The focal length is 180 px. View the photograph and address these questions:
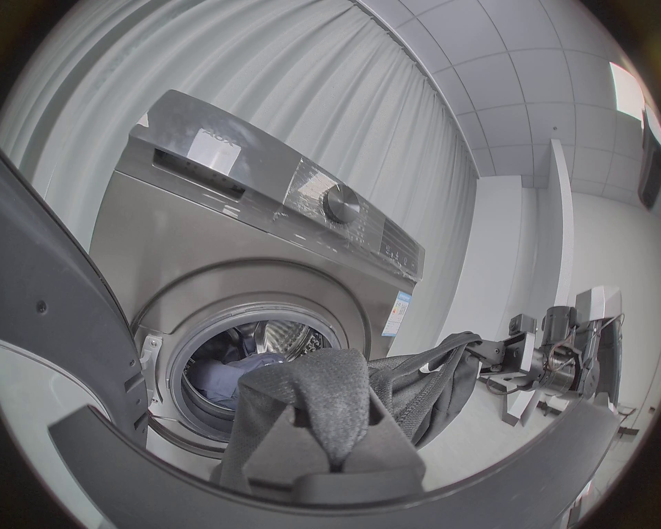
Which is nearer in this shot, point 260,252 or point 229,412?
point 260,252

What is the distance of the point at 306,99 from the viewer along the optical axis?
28.35 inches

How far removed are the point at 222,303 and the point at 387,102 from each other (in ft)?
5.194

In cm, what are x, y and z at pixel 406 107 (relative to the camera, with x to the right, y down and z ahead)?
(62.5, -129.2, 112.1)

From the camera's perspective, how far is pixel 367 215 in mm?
311

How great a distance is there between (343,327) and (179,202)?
1.090ft

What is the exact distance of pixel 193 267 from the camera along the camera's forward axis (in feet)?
0.605

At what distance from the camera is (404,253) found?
14.89 inches

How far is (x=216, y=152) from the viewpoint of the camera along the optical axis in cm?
16.5

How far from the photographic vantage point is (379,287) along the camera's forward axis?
0.357m

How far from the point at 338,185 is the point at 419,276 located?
1.001 feet

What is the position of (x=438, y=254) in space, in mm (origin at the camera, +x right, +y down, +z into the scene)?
(1088, -92, 1643)

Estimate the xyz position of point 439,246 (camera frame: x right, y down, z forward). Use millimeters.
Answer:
(1091, -175, 1632)

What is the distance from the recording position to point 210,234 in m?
0.188

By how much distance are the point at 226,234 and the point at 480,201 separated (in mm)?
3281

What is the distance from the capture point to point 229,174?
177 mm

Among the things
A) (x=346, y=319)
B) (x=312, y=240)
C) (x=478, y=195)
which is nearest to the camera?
(x=312, y=240)

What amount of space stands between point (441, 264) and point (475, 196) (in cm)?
166.4

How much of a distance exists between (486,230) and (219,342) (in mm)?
3071

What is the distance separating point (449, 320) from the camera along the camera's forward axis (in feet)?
6.714

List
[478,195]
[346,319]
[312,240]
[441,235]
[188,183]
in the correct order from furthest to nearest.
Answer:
[478,195]
[441,235]
[346,319]
[312,240]
[188,183]

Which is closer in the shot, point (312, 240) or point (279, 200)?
point (279, 200)

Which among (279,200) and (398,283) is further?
(398,283)
